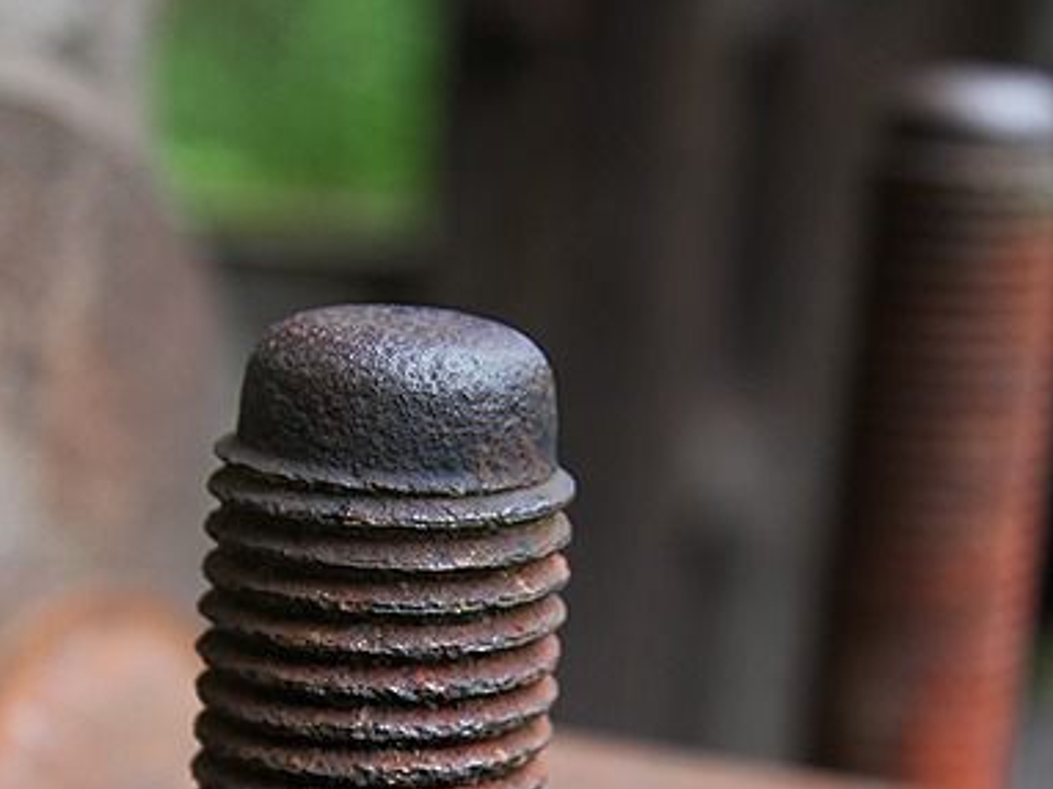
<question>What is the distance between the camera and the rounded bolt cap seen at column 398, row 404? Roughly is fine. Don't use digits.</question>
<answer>thirty-one centimetres</answer>
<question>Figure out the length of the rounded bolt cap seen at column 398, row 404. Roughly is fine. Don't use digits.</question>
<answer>two centimetres</answer>
